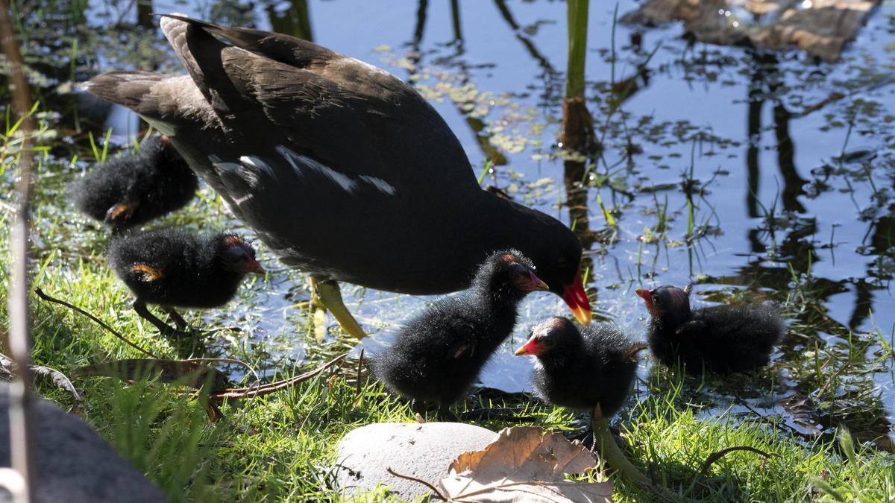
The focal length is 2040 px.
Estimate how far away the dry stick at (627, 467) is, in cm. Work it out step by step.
Opposite edges: (595, 408), (676, 502)
Real size ≈ 37.5 cm
Size in pixels = √((676 - 595)² + (502 - 408)²) = 124 px
Depth = focal length × real size / size in pixels = 2040 × 37.5 / 124 = 616.9 cm
